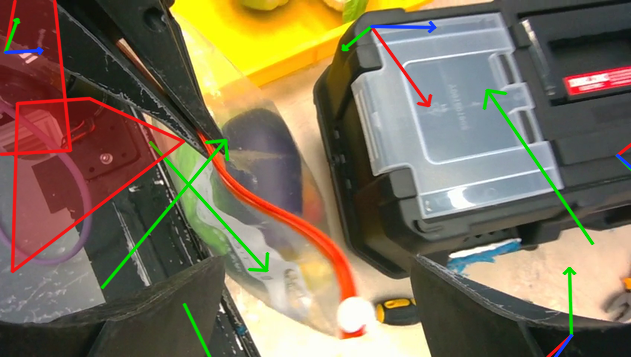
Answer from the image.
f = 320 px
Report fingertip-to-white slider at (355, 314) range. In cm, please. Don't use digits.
Three centimetres.
